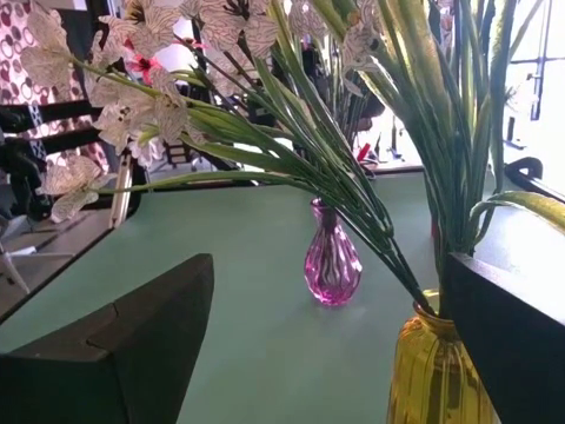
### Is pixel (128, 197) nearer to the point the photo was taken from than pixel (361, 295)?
no

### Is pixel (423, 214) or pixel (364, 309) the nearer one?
pixel (364, 309)

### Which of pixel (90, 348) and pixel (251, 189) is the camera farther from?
pixel (251, 189)

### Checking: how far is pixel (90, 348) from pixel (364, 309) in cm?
33.8 cm

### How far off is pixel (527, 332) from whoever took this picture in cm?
7.1 cm

